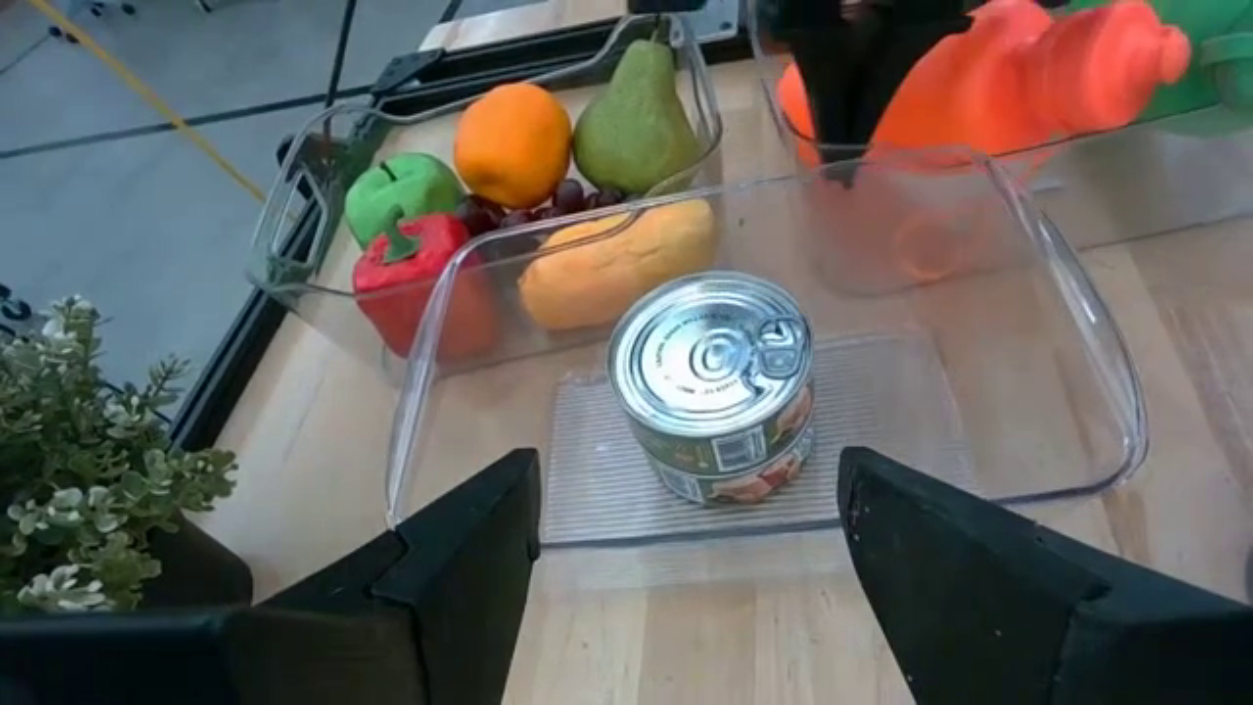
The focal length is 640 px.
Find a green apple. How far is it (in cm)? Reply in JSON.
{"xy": [396, 196], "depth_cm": 37.9}
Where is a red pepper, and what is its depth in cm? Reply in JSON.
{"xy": [414, 284], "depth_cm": 33.1}
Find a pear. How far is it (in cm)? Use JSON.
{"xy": [641, 130], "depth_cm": 37.1}
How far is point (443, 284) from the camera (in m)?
0.332
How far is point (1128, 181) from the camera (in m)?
0.289
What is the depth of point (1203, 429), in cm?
26.6
